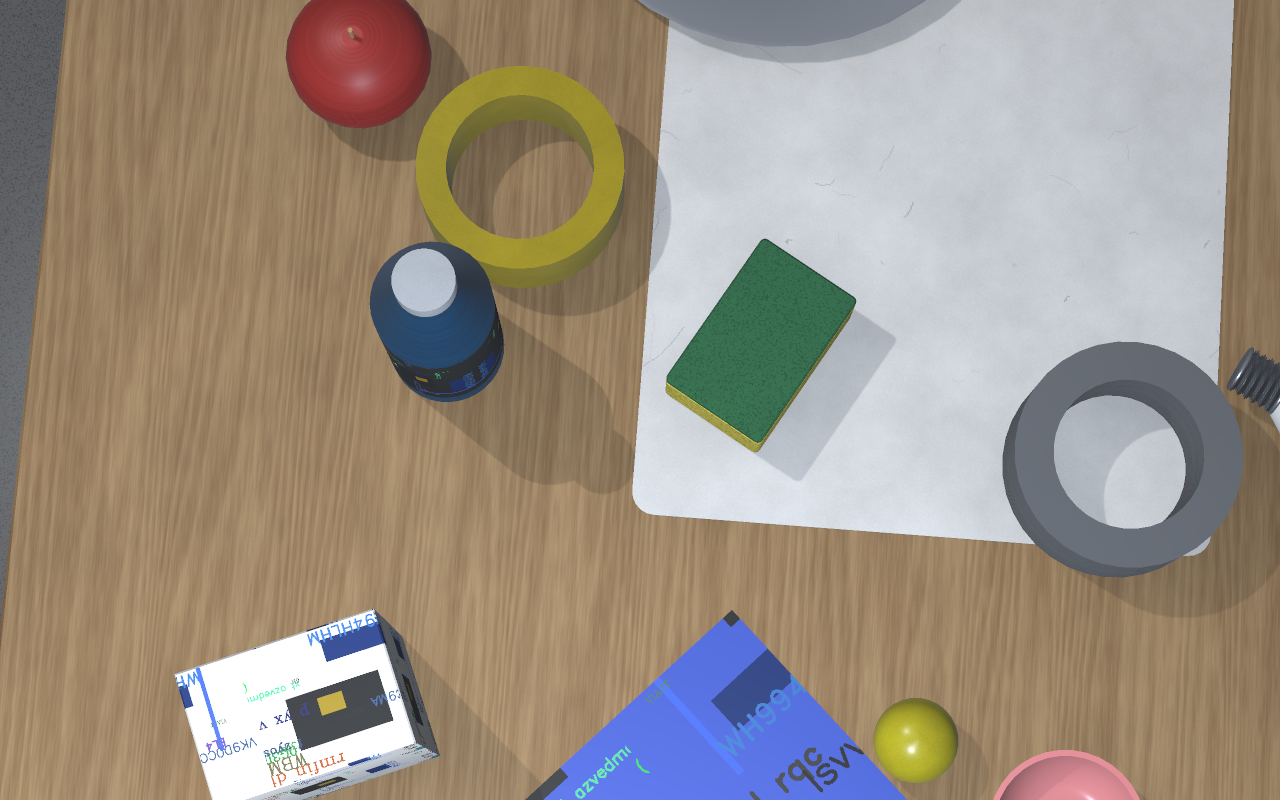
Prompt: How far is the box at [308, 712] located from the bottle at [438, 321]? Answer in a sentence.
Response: The box at [308, 712] and the bottle at [438, 321] are 0.19 meters apart.

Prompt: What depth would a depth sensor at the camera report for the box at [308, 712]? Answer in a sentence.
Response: The scene depth at the box at [308, 712] is 1.25 meters.

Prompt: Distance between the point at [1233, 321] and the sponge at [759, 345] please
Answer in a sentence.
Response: Measured in 3D, the distance from the point at [1233, 321] to the sponge at [759, 345] is 0.26 meters.

